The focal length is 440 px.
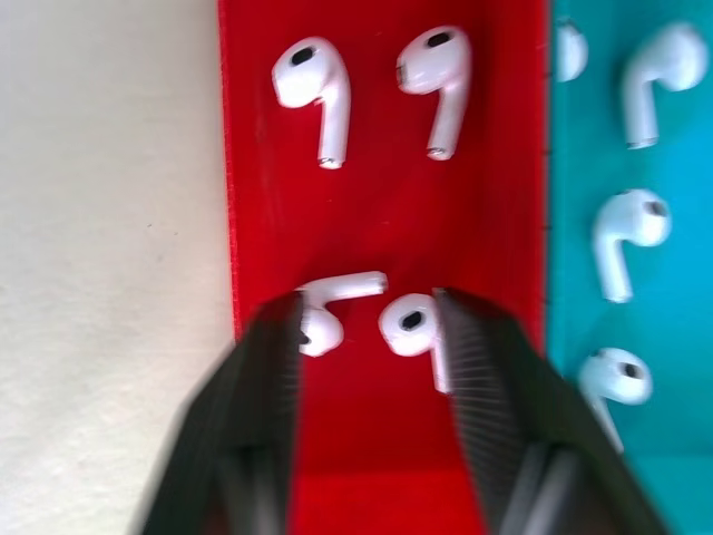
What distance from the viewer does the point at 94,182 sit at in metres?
0.137

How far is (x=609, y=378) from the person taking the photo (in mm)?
128

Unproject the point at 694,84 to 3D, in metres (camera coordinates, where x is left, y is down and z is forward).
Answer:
(-0.102, -0.054, 0.130)

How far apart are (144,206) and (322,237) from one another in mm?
58

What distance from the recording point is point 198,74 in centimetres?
13.4

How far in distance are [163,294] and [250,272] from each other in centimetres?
3.5

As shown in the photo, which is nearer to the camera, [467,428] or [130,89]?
[467,428]

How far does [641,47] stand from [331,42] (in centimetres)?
9.1

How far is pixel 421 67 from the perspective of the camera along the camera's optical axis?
0.388ft

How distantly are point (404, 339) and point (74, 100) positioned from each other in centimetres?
12.3

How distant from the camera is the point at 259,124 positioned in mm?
127

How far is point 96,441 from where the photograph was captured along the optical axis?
0.138 meters

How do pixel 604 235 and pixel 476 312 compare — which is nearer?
pixel 476 312

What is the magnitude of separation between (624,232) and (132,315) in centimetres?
14.8

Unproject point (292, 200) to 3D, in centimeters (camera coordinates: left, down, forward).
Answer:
(1.7, -1.9, 12.9)

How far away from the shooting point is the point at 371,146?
132 mm

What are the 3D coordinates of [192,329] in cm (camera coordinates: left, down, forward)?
(5.0, 2.0, 13.9)

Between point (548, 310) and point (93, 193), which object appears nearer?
point (548, 310)

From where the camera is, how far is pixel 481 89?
0.419 ft

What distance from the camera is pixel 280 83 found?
11.9 cm

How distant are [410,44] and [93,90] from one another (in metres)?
0.097
